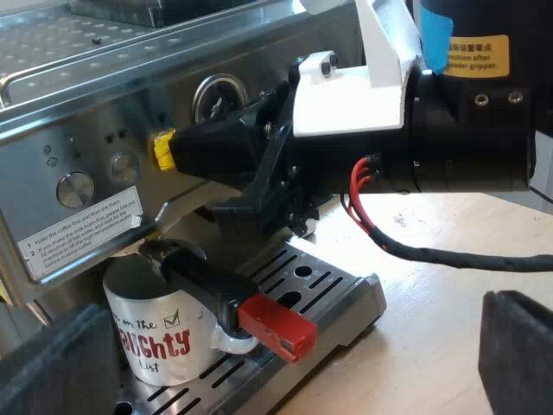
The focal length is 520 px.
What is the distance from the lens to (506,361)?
0.348ft

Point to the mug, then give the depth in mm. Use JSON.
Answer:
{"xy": [160, 347], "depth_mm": 412}

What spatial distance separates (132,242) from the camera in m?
0.314

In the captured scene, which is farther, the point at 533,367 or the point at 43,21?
the point at 43,21

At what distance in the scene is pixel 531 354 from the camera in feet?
0.314

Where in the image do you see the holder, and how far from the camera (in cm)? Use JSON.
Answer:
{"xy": [203, 281], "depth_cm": 32.4}

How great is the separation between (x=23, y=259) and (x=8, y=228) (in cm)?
2.0

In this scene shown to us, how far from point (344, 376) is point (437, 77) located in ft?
1.109

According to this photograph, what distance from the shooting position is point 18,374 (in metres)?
0.086

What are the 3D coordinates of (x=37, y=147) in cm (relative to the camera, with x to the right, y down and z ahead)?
(-11.7, -3.5, 25.1)

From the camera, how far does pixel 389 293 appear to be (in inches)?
23.38

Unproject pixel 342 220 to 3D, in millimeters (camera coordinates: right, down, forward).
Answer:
(82, -1, 728)

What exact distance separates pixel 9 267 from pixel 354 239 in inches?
19.04

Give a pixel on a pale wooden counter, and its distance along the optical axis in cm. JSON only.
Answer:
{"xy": [431, 347], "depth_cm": 52.3}

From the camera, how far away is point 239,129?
0.901 feet

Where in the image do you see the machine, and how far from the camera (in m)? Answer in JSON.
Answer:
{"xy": [87, 95], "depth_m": 0.263}

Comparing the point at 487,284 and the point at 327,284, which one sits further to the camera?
the point at 487,284

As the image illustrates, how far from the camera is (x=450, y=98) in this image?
234mm

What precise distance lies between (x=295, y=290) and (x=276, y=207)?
0.286m

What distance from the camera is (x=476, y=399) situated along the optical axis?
467mm

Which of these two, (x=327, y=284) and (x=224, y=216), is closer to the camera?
(x=224, y=216)
